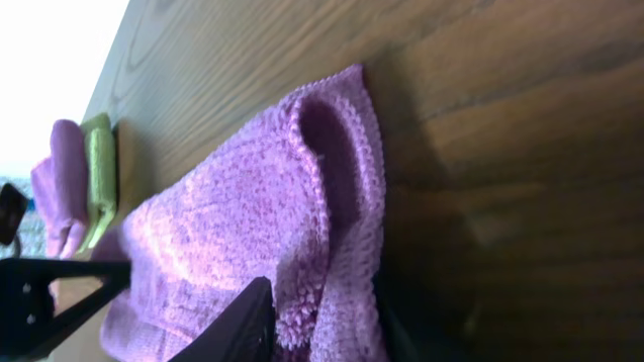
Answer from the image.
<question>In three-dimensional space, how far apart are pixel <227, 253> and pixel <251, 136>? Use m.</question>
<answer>0.050 meters.</answer>
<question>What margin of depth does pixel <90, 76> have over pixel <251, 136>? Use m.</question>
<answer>0.464 meters.</answer>
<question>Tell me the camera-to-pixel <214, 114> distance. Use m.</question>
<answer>0.190 meters.</answer>
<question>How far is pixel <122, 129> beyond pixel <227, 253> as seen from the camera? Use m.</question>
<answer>0.237 meters.</answer>
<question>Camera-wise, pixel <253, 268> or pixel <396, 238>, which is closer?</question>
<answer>Pixel <396, 238>.</answer>
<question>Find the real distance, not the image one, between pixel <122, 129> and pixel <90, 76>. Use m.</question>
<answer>0.304 meters.</answer>
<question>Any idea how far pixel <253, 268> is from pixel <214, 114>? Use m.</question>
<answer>0.108 meters.</answer>
